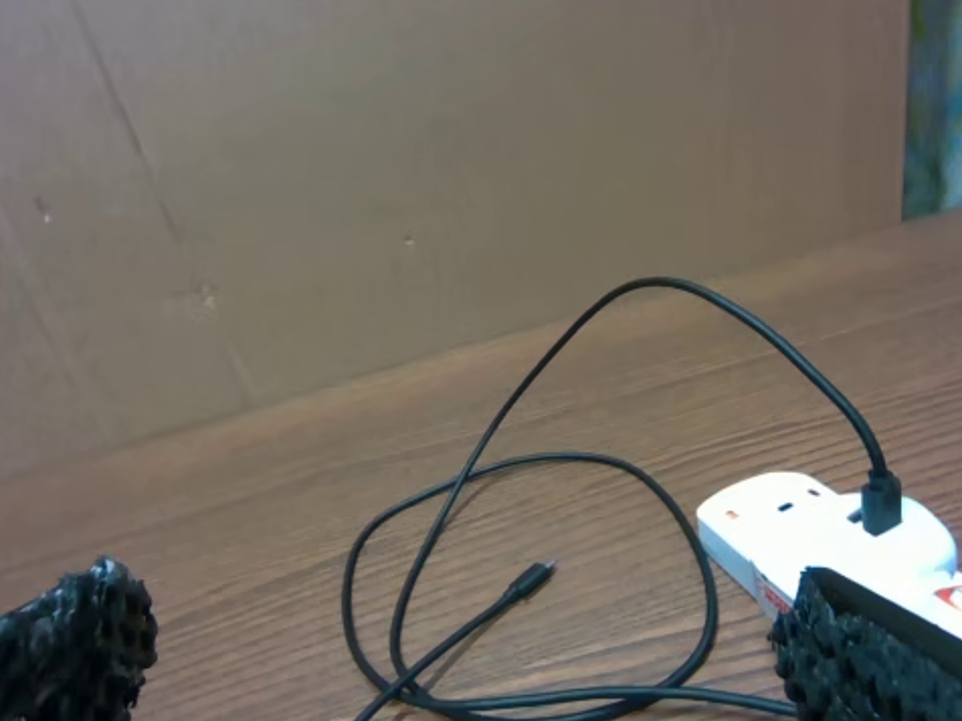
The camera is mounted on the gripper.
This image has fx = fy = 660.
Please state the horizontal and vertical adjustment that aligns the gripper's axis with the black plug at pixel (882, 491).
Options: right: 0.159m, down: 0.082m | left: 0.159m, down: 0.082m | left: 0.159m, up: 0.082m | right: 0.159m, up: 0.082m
right: 0.159m, down: 0.082m
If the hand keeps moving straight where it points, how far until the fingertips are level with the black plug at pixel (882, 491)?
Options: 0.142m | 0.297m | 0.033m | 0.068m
0.142m
